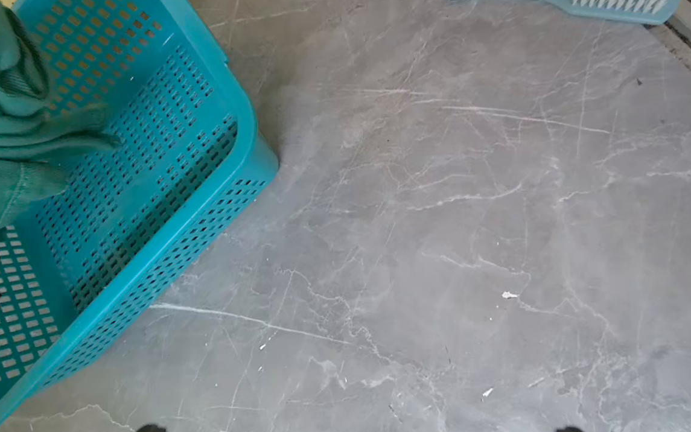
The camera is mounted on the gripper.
- depth to the surface at 401,390: 310 mm
- camera range to the surface at 130,15: 391 mm
- the surface at 504,201 depth value: 301 mm
- the surface at 422,201 distance from viewpoint: 320 mm
